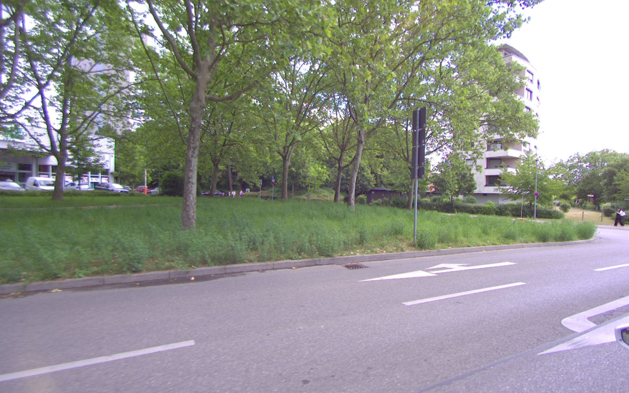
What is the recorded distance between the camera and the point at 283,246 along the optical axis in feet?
24.7

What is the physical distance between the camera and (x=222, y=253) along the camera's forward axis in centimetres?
658

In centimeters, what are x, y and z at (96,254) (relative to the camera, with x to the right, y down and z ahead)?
(-404, 103, 601)

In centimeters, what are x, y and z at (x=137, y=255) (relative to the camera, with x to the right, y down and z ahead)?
(-316, 101, 579)

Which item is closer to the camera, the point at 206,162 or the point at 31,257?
the point at 31,257

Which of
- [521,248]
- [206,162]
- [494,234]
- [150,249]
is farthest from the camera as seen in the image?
[206,162]

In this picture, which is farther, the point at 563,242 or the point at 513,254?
the point at 563,242

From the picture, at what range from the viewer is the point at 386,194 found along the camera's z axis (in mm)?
48390

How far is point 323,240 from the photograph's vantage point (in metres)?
8.08

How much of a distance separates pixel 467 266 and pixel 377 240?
8.59ft

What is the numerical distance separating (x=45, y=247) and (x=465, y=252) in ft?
31.9

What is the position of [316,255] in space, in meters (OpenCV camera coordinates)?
(0.05, 1.31, 7.56)

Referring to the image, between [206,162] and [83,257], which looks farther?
[206,162]

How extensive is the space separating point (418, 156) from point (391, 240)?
2551 mm

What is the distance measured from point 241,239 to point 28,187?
1124 inches

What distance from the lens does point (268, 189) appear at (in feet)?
177

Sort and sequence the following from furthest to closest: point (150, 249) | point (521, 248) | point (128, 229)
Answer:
point (521, 248) > point (128, 229) > point (150, 249)

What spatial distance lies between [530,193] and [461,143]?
747 inches

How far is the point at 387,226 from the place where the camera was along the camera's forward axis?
10.0m

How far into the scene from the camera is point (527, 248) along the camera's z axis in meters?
10.4

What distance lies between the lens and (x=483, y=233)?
11030 mm

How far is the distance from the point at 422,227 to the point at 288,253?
6046 millimetres

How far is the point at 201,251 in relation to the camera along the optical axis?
6557 millimetres
